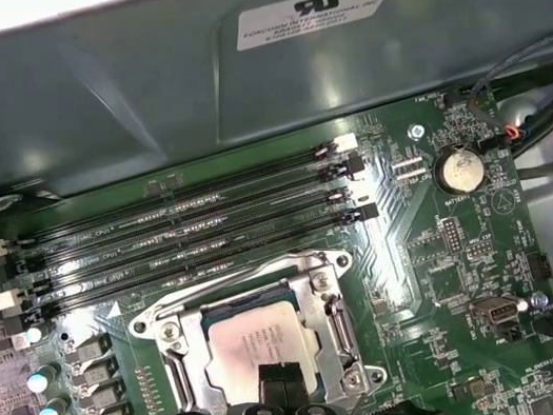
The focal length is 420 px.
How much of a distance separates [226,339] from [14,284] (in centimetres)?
8.8

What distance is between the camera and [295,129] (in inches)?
7.20

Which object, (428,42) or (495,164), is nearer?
(428,42)

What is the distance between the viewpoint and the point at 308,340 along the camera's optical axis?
18.1 cm

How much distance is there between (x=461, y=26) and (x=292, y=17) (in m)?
0.068

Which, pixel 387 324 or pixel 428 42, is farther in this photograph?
pixel 387 324

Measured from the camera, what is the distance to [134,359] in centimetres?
17.7

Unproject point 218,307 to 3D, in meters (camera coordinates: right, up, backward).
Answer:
(-0.025, -0.043, -0.178)

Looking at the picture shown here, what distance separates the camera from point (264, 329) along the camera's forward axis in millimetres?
178

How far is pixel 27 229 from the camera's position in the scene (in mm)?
172

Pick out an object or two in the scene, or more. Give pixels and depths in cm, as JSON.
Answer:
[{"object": "round coin battery", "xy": [458, 169], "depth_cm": 19.6}, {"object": "cpu cover", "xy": [328, 310], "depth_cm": 18.4}]

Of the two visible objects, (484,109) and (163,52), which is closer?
(163,52)

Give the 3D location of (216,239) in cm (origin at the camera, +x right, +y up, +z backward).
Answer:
(-2.6, -1.4, -18.3)

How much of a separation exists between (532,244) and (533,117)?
0.066 meters

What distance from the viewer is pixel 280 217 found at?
7.36 inches

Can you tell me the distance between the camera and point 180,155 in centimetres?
16.7

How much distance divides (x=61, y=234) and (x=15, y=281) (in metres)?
0.026

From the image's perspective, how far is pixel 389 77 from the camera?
6.07 inches
